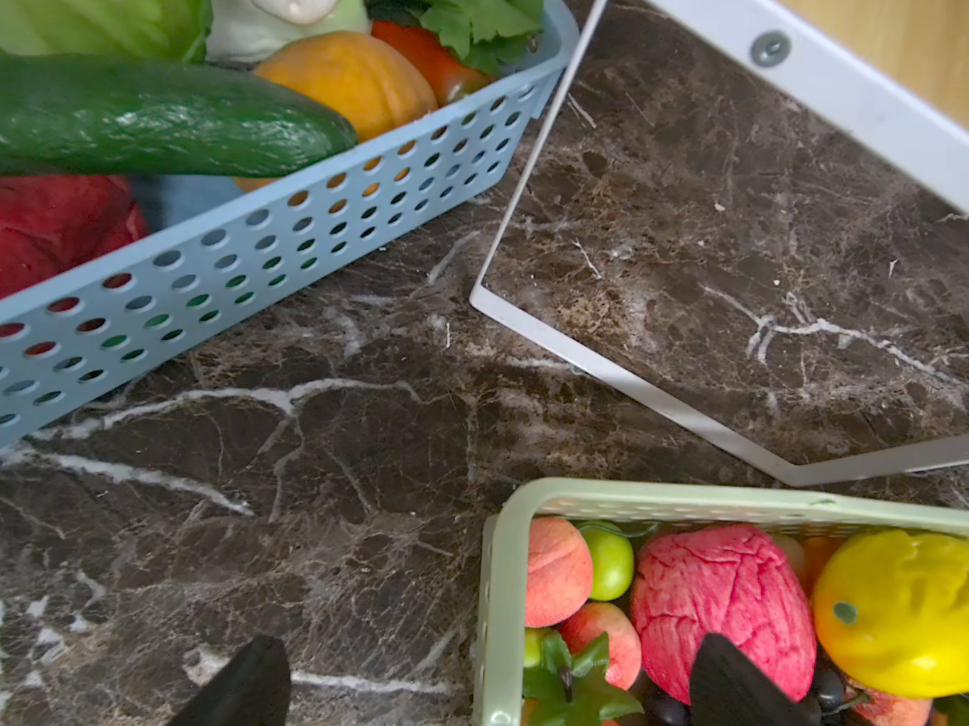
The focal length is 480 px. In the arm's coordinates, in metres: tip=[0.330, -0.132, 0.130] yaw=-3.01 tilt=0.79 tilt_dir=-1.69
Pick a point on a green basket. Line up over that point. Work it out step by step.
Green basket: pixel (769, 502)
Where the gripper would land: (415, 604)
Gap right in the picture ~ 0.111 m
Gap up in the picture ~ 0.035 m
Picture right, in the arm's axes = (cos(yaw), sin(yaw)) = (cos(-3.01), sin(-3.01)) = (-0.991, -0.131)
Picture up, in the arm's axes = (-sin(yaw), cos(yaw)) = (0.131, -0.991)
Move = gap right * picture right + gap up * picture up = 0.111 * (-0.991, -0.131) + 0.035 * (0.131, -0.991) = (-0.105, -0.049) m
New position = tip + move = (0.330, -0.132) + (-0.105, -0.049) = (0.225, -0.181) m
Distance to move = sqrt((-0.105)**2 + (-0.049)**2) = 0.116 m
Lined up already (within 0.02 m)? 0.116 >= 0.02, so no
